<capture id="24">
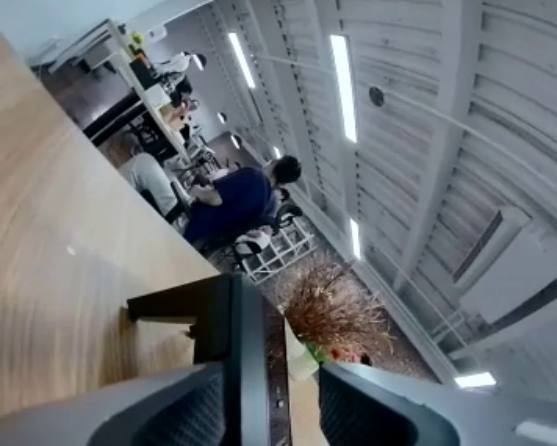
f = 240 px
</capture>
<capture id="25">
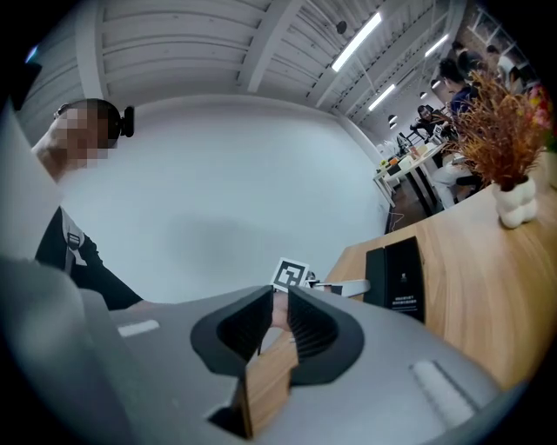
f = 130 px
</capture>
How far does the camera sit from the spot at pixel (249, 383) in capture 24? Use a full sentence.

Looking through the camera, the spot at pixel (249, 383) in capture 24 is about 0.114m away.

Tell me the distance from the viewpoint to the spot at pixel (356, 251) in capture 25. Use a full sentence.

From where the picture was taken, the spot at pixel (356, 251) in capture 25 is about 0.517m away.

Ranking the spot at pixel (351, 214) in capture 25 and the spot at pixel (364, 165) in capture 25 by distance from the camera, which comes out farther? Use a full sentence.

Between the spot at pixel (351, 214) in capture 25 and the spot at pixel (364, 165) in capture 25, the greater distance from the camera belongs to the spot at pixel (364, 165) in capture 25.

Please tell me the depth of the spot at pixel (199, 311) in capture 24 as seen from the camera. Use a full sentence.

Looking through the camera, the spot at pixel (199, 311) in capture 24 is about 0.138m away.

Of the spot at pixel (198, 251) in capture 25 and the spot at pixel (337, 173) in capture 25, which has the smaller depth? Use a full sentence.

Of the two, the spot at pixel (198, 251) in capture 25 and the spot at pixel (337, 173) in capture 25, the one nearest the camera is the spot at pixel (198, 251) in capture 25.

